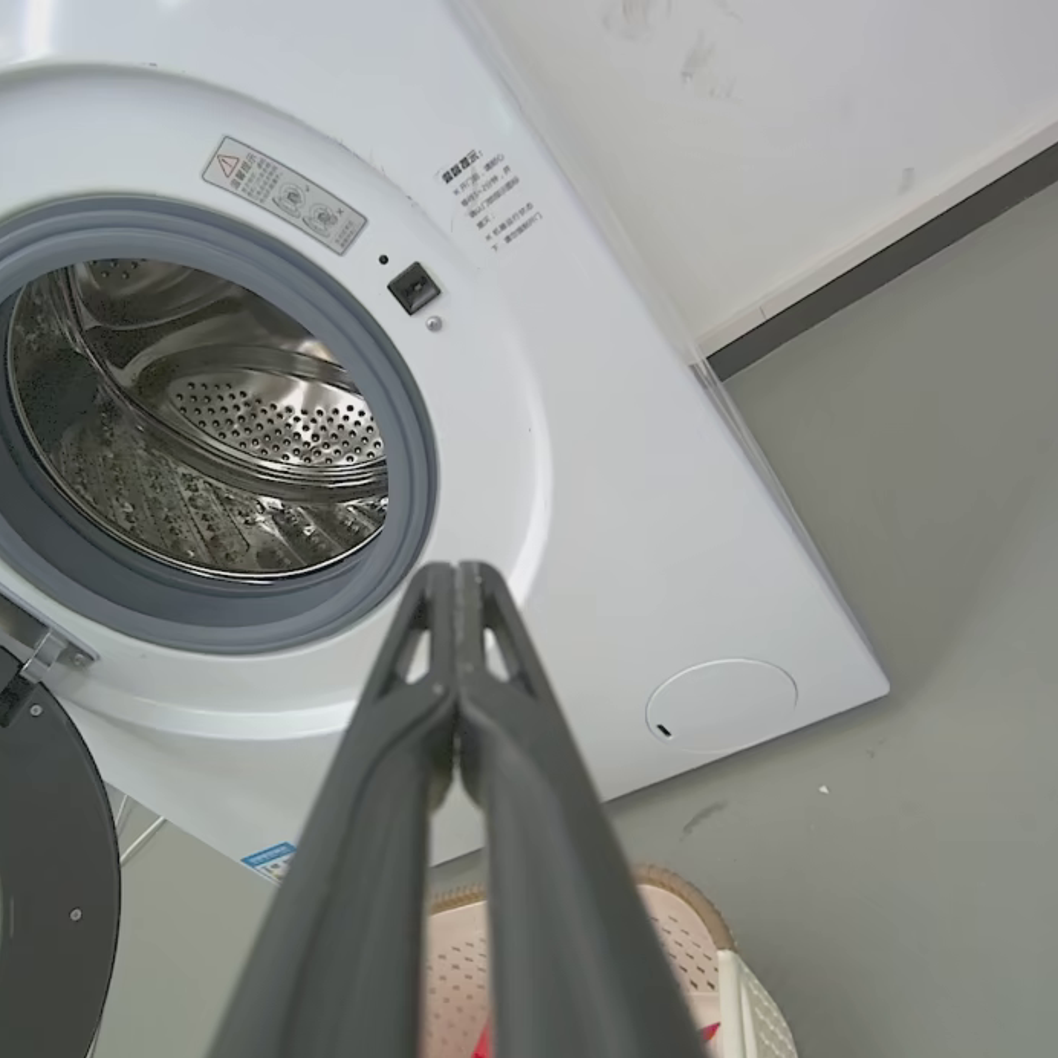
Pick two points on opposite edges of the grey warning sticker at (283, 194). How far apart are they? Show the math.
Physical size ≈ 8.3 cm
Opposite edges: (213, 155), (358, 236)
Size in the image = √((358 - 213)² + (236 - 155)²) = 166 px
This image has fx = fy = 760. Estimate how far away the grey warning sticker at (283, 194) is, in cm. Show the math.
Distance from the camera = focal length · physical size / size in the image = 760 · 8.3 / 166 = 38.0 cm
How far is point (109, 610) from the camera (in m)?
0.592
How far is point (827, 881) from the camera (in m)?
0.542
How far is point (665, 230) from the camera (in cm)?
93.2
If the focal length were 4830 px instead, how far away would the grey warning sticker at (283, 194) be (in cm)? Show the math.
Distance from the camera = focal length · physical size / size in the image = 4830 · 8.3 / 166 = 241.5 cm
